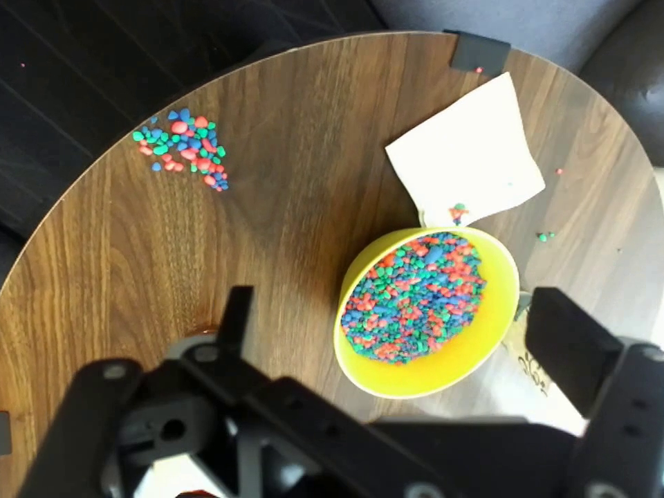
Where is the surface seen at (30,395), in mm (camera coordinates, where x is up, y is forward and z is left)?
(-129, 428, 265)

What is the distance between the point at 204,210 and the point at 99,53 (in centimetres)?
108.4

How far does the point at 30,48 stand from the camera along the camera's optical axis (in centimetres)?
119.8

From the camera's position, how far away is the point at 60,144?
132.2 cm

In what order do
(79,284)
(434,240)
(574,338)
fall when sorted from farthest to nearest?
(434,240) > (79,284) > (574,338)

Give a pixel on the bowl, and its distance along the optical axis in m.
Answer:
(438, 371), 0.503 m

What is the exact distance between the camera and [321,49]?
14.95 inches

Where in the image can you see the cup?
(530, 360)

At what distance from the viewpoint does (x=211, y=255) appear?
1.396 feet

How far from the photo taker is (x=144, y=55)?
4.240 feet

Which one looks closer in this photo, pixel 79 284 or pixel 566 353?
pixel 566 353

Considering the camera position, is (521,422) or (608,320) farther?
(608,320)

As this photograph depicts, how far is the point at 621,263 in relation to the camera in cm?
60.5

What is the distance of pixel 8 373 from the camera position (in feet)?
1.352

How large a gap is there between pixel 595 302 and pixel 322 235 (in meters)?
0.367

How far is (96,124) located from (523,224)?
119.6cm

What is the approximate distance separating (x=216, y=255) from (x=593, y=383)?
33.9 cm

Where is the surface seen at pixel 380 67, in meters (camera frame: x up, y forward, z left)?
(0.142, 0.402, -0.038)

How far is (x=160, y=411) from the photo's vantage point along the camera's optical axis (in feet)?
0.354
